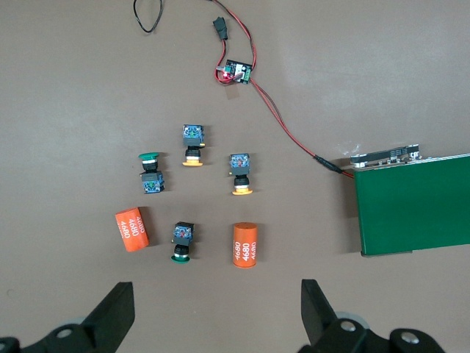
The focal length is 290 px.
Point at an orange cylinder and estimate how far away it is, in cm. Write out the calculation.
Position in the image: (245, 232)
Endpoints: (244, 268), (245, 222)
Size in pixels = √((245 - 244)² + (268 - 222)²) = 46 px
Real size ≈ 8.6 cm
Distance from the camera = focal length × real size / size in pixels = 290 × 8.6 / 46 = 54.2 cm
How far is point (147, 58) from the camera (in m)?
0.55
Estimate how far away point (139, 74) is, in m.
0.56
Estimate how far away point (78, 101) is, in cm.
57.5
